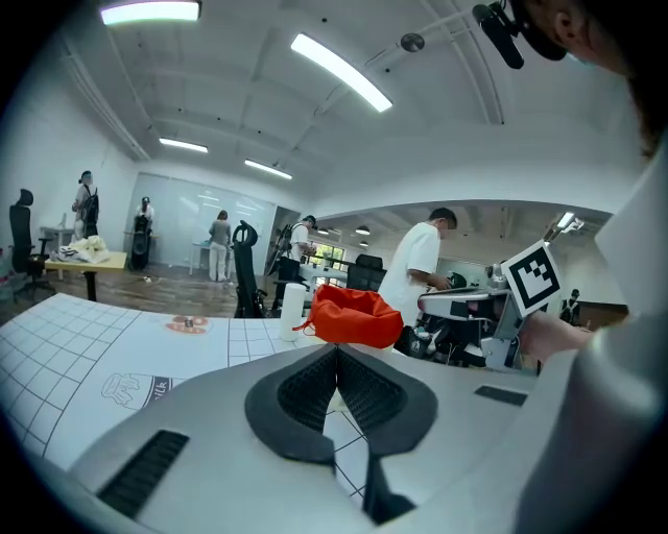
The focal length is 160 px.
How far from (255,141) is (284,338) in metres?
4.761

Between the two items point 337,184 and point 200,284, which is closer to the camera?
point 200,284

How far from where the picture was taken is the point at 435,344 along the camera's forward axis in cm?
138.1

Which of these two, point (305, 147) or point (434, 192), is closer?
point (434, 192)

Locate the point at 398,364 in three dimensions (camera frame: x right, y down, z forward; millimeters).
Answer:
(32, 49, 69)

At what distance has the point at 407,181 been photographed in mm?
2377

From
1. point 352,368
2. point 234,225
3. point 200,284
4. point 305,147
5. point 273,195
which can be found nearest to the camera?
point 352,368

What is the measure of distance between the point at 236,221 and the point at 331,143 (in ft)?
10.688

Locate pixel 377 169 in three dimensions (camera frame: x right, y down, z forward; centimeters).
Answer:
(87.9, -203.2, 292.0)

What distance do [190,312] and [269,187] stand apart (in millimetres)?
4035

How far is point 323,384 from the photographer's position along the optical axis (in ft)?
0.265

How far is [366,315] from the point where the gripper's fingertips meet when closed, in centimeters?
12.4

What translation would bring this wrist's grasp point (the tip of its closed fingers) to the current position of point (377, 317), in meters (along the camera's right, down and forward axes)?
(0.055, 0.022, 0.114)

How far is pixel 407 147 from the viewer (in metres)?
2.353

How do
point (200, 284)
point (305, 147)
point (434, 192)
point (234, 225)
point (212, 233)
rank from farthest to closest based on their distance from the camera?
point (234, 225) > point (305, 147) > point (212, 233) > point (200, 284) > point (434, 192)

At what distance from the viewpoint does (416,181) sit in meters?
2.239

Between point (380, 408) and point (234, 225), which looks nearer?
point (380, 408)

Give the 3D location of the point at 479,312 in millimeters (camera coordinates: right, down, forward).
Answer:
(188, 59, 159)

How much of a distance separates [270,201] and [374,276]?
4057mm

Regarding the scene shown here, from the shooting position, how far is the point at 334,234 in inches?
215.53

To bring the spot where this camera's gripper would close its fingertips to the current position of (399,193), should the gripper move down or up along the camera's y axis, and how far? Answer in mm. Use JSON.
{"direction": "up", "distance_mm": 1342}

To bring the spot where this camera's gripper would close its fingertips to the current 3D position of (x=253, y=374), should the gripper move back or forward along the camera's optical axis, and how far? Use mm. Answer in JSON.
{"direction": "back", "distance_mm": 53}

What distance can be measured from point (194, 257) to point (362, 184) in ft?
14.873

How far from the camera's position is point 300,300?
1.485 feet

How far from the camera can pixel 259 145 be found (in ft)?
10.882

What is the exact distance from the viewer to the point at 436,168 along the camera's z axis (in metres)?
1.961

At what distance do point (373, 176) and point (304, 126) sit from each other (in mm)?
1937
